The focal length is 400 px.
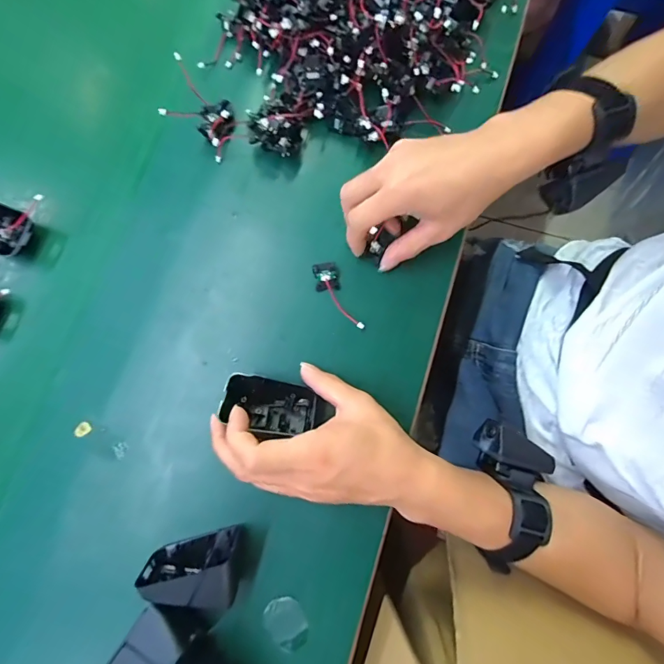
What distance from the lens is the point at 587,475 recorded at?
0.40 m

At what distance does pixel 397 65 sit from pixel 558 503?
1.331 feet

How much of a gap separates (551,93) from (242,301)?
0.29 metres

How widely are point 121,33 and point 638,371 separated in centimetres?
98.1

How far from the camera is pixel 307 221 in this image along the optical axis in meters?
0.35

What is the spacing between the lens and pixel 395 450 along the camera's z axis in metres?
0.28

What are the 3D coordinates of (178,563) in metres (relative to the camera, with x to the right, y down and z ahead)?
(-0.118, 0.175, 0.325)

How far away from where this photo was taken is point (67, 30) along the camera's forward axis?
69.7 cm

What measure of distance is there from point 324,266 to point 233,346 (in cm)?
10.4

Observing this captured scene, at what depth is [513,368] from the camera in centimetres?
42.9

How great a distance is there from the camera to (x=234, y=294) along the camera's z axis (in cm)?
34.4

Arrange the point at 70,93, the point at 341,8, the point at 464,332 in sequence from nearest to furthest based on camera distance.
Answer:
the point at 341,8 → the point at 464,332 → the point at 70,93

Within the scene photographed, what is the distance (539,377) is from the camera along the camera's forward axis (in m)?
0.41

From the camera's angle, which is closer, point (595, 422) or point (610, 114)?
point (610, 114)

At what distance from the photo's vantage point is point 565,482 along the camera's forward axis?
0.42 metres

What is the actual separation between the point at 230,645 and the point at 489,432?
255mm

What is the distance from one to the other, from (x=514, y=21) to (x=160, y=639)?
24.02 inches

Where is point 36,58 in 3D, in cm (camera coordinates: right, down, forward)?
(-55.9, -52.0, 71.3)

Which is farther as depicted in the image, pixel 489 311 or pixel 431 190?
pixel 489 311

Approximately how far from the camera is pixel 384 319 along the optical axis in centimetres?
35.2

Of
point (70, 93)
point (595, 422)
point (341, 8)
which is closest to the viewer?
point (341, 8)

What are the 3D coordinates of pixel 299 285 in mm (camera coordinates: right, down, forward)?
(-28, -43, 345)

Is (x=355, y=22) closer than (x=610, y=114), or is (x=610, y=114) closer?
(x=610, y=114)
